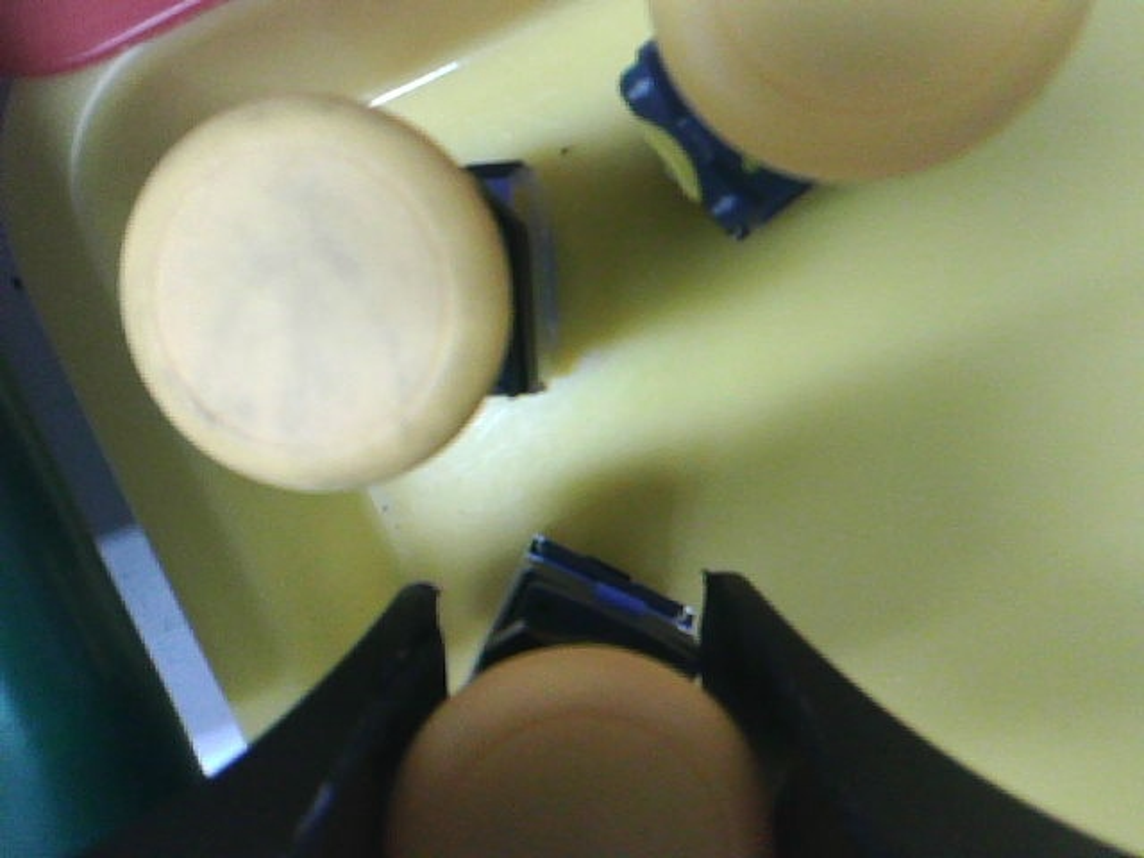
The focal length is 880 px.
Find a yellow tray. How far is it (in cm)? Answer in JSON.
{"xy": [928, 463], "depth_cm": 15.8}
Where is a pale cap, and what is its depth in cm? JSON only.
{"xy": [315, 286], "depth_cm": 8.4}
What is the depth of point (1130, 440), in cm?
15.4
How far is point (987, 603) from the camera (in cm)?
16.1
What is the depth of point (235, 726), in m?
0.146
